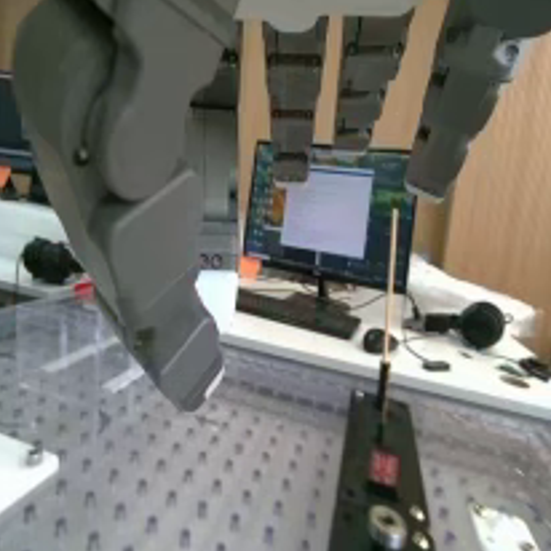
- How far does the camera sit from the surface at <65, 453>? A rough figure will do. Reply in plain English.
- The surface at <65, 453> sits about 30 cm away.
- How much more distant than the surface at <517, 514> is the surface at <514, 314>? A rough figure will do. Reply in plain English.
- 76 cm behind.
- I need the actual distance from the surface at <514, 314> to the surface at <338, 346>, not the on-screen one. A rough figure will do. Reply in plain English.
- It's about 57 cm.
